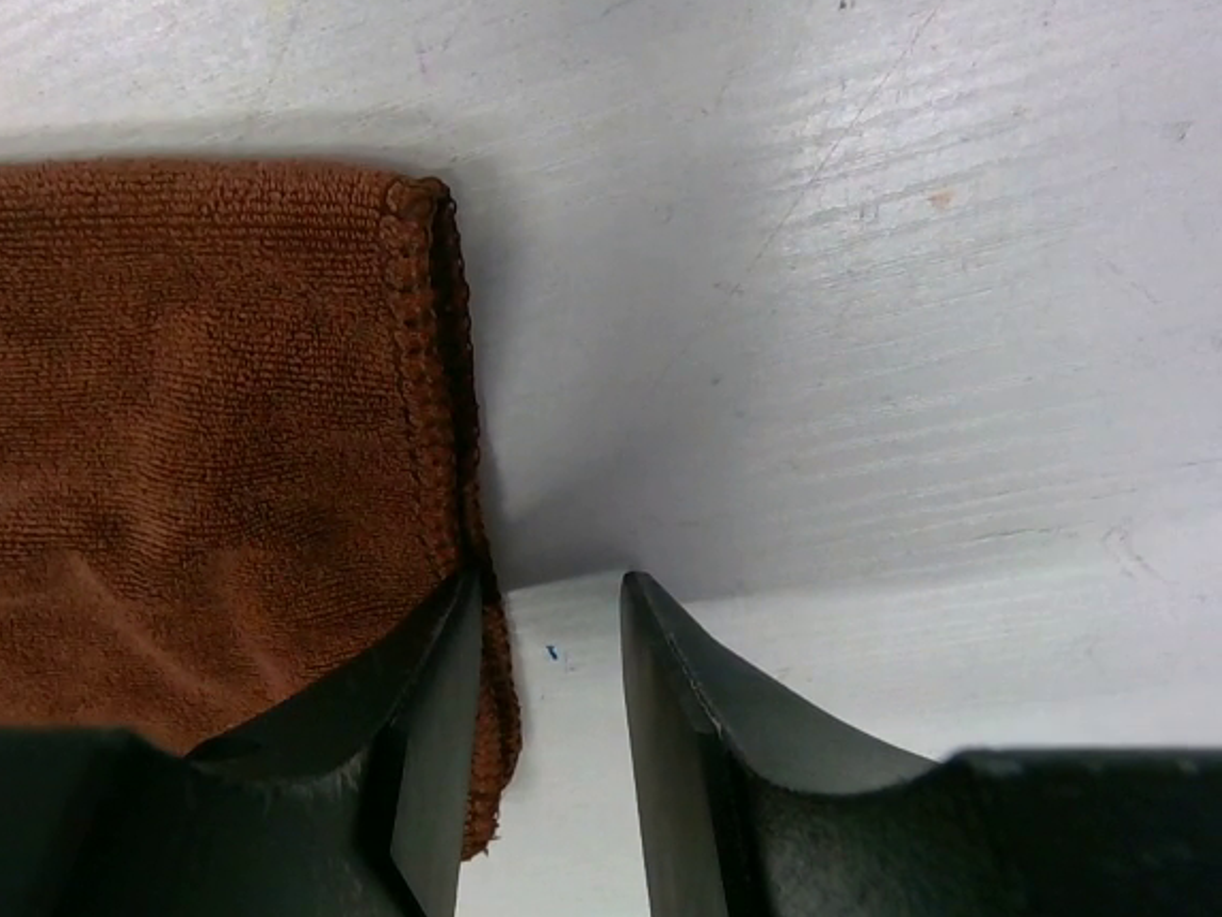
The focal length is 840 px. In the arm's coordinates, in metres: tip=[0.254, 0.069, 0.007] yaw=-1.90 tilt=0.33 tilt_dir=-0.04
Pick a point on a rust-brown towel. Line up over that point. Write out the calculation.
Rust-brown towel: pixel (167, 414)
Spot straight below the gripper: (550, 584)
Error right in the picture ≈ -0.059 m
Error up in the picture ≈ 0.036 m
Picture right, in the arm's axes = (cos(yaw), sin(yaw)) = (cos(-1.90), sin(-1.90)) = (-0.323, -0.946)
Picture up, in the arm's axes = (-sin(yaw), cos(yaw)) = (0.946, -0.323)
Move = error right × picture right + error up × picture up = -0.059 × (-0.323, -0.946) + 0.036 × (0.946, -0.323) = (0.053, 0.044) m
Goal = tip + move = (0.254, 0.069) + (0.053, 0.044) = (0.307, 0.113) m
Length of the move = √(0.053² + 0.044²) = 0.069 m
Already lined up (within 0.02 m)? 0.069 ≥ 0.02, so no
